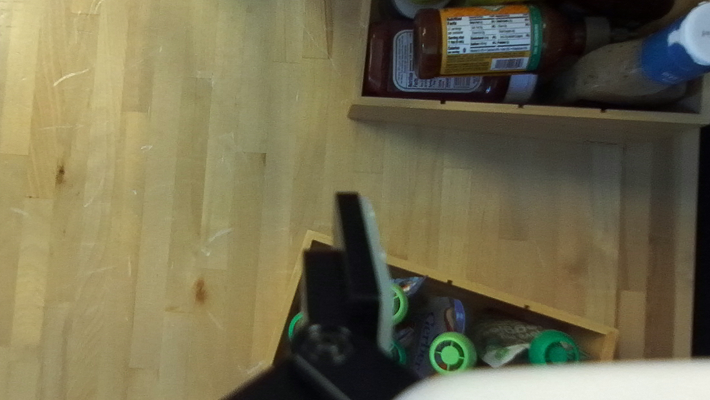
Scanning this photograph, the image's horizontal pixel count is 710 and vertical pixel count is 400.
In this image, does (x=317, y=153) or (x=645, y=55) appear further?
(x=317, y=153)

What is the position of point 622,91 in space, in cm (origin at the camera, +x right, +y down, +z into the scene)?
(20.2, -8.3, 54.0)

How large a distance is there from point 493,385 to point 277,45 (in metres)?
0.587

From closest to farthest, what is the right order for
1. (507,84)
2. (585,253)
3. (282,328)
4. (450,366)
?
1. (450,366)
2. (507,84)
3. (282,328)
4. (585,253)

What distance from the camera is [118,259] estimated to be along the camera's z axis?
61.8 centimetres

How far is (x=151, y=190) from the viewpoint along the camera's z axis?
62.5 centimetres

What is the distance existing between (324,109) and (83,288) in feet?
0.932

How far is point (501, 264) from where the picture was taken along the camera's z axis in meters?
0.652

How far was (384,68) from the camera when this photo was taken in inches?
23.29

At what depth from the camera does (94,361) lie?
0.609m

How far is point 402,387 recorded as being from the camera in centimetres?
10.4

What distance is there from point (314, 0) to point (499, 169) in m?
0.239

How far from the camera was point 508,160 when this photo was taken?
65.9 centimetres

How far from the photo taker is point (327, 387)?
4.19 inches

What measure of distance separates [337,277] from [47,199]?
0.554 meters

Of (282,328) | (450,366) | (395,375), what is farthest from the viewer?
(282,328)

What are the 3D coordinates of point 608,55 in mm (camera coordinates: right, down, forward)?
(191, -110, 537)

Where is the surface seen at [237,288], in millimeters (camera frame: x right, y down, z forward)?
(-111, 83, 627)

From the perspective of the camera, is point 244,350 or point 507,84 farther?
point 244,350

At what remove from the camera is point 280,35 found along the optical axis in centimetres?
64.7

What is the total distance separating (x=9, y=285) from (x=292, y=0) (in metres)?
0.382

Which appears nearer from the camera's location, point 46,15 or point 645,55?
point 645,55

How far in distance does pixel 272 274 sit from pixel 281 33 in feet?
0.755
